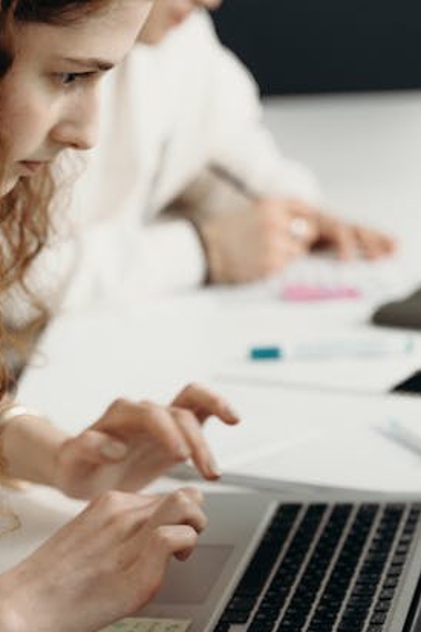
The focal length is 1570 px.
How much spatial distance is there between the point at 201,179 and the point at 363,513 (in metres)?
1.27

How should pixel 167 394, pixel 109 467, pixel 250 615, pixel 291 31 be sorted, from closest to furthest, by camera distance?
pixel 250 615 < pixel 109 467 < pixel 167 394 < pixel 291 31

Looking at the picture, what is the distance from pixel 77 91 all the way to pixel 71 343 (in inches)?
27.9

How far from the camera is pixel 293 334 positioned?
1.78 m

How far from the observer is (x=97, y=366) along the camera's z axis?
1669 millimetres

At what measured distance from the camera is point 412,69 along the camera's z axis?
15.4ft

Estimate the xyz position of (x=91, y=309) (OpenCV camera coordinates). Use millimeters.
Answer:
(-145, -7, 1901)

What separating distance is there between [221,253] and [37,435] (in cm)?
72

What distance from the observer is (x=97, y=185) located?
7.03 ft

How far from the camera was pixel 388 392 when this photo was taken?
1.56 metres

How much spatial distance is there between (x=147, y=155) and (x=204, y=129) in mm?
247

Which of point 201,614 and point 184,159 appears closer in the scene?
point 201,614

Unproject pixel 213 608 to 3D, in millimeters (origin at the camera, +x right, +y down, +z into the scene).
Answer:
(2, 197, 1050)

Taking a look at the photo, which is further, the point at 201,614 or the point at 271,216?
the point at 271,216

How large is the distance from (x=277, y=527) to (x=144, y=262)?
0.80 metres

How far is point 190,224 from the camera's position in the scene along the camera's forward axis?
2039 mm

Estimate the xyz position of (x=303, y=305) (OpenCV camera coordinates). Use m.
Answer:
(0.11, -0.01, 1.91)

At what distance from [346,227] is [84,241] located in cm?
38

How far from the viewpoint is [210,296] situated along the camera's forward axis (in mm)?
1968

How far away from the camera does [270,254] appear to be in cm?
201

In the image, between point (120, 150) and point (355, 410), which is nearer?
point (355, 410)

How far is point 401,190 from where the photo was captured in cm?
238

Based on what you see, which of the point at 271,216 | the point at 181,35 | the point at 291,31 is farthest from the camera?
the point at 291,31
